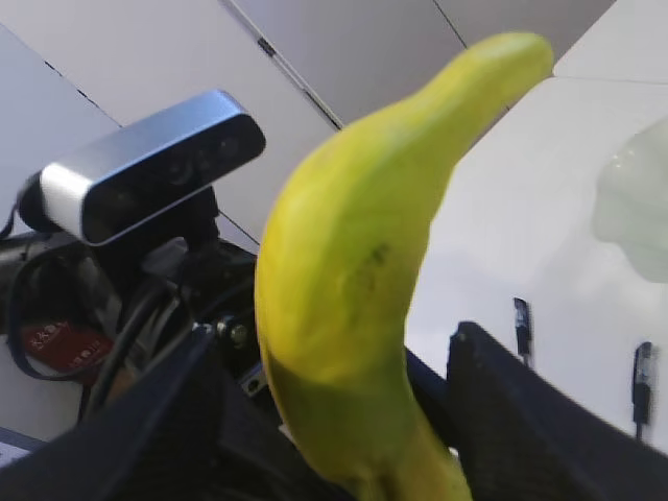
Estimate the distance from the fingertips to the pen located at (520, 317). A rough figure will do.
44 cm
